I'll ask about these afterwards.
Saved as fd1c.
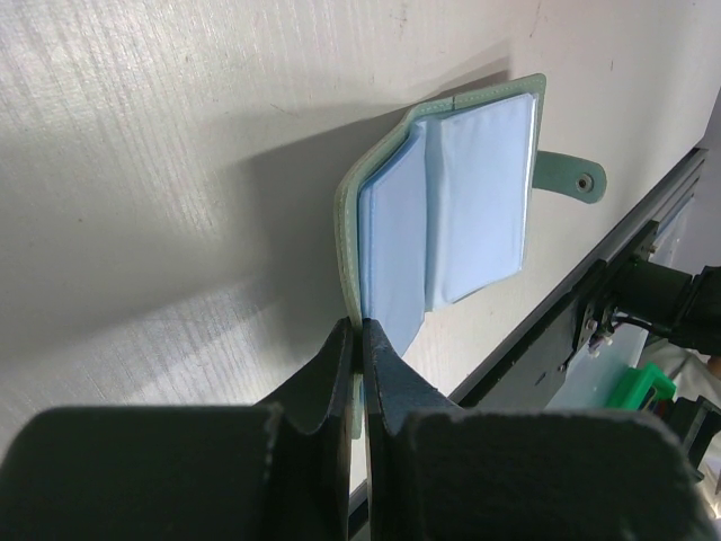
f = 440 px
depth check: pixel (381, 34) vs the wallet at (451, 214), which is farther wallet at (451, 214)
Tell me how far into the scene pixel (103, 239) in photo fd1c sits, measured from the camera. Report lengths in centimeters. 10.8
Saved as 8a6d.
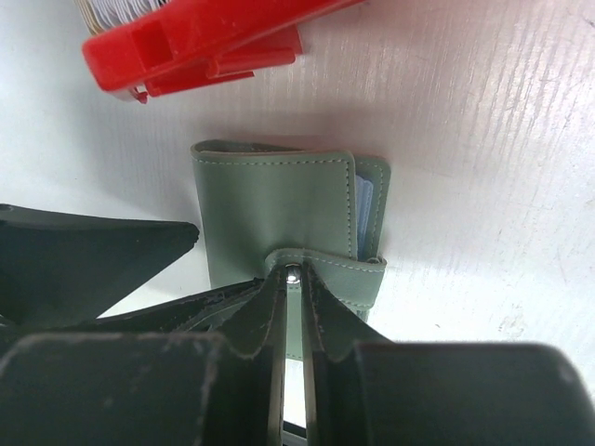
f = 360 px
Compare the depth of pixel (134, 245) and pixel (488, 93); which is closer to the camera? pixel (488, 93)
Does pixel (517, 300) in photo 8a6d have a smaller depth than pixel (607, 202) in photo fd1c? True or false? true
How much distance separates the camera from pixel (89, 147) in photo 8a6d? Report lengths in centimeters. 17.5
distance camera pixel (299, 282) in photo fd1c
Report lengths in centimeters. 16.2
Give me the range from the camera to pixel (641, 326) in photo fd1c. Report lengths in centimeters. 48.1
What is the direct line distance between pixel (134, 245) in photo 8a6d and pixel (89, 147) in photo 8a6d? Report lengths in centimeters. 5.7
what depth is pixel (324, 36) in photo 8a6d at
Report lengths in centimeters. 12.7
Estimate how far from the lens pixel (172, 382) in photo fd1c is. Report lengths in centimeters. 13.8
